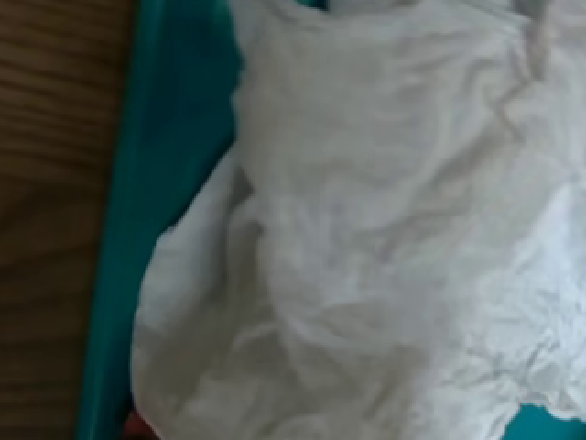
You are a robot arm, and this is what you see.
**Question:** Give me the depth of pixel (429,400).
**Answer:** From where the picture was taken, pixel (429,400) is about 12.4 cm away.

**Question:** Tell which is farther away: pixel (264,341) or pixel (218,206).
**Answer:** Seen from the camera, of pixel (264,341) and pixel (218,206) the further one is pixel (218,206).

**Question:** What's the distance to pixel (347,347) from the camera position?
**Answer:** From where the picture was taken, pixel (347,347) is about 12.4 cm away.

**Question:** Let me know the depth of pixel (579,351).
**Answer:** The distance from the camera to pixel (579,351) is 14.7 cm.

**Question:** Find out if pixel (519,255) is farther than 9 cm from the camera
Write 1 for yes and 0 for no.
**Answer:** 1

